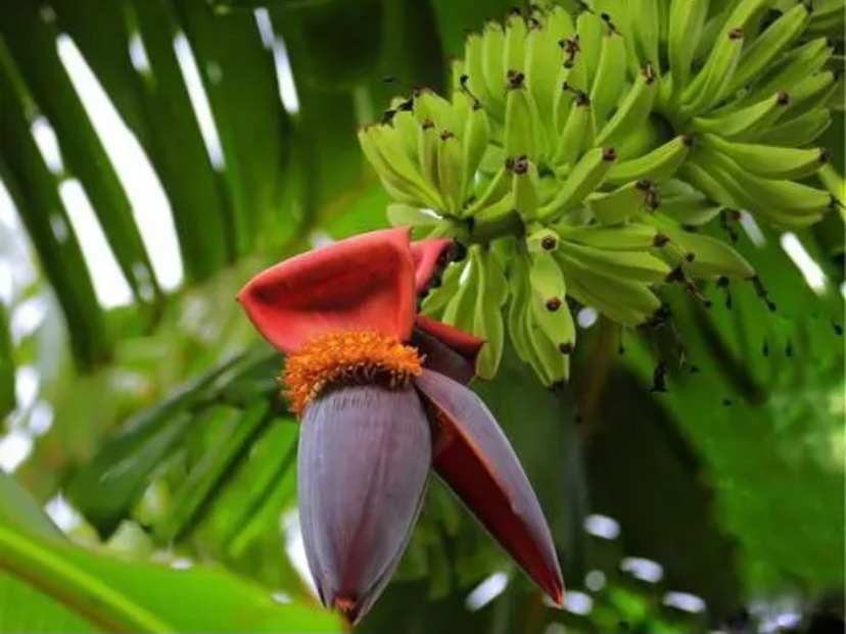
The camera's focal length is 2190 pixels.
Need depth of the green banana at pixel 766,192 from the camera. I need it in meters.
1.82

Tell me the width of the green banana at pixel 766,192 in the real world. I need it in meters.
0.03

Which is bigger, the green banana at pixel 766,192 or the orange stamen cluster at pixel 347,364?
green banana

In this picture, how far from the camera is the red flower petal curl at pixel 336,291 (meters)?
1.48

